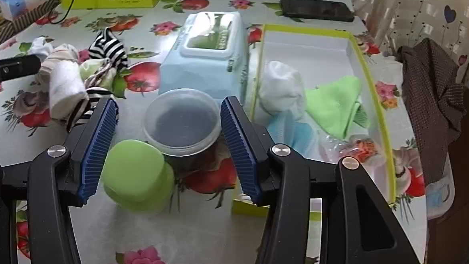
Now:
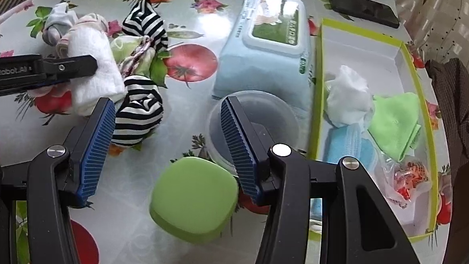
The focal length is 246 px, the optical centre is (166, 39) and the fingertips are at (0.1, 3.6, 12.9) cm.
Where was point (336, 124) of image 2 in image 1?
[272, 112]
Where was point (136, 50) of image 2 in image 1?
[98, 69]
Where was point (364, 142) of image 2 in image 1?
[300, 126]
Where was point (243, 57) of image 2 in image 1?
[179, 65]
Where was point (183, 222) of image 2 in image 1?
[131, 197]
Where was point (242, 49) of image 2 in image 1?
[179, 59]
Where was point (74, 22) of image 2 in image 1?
[50, 52]
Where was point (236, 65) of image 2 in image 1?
[173, 72]
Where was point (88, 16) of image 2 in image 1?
[61, 46]
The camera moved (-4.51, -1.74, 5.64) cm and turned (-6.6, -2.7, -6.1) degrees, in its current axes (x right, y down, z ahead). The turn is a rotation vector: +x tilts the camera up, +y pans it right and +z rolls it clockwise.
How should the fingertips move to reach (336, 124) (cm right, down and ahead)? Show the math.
Same point in image 1: (272, 112)
Lens distortion: too large to triangulate
Estimated depth ≈ 17.7 cm
Right of the camera ≈ 15.7 cm
Down from the camera ≈ 7.8 cm
Offset = (right, down, depth) - fingertips = (15.7, 7.8, 17.7) - (0.1, 3.6, 12.9) = (15.6, 4.2, 4.8) cm
Between the fingers? no
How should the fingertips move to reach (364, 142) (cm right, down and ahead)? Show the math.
Same point in image 1: (300, 126)
Lens distortion: too large to triangulate
Estimated depth ≈ 15.2 cm
Right of the camera ≈ 17.8 cm
Down from the camera ≈ 9.3 cm
Offset = (right, down, depth) - fingertips = (17.8, 9.3, 15.2) - (0.1, 3.6, 12.9) = (17.7, 5.7, 2.3) cm
Between the fingers? no
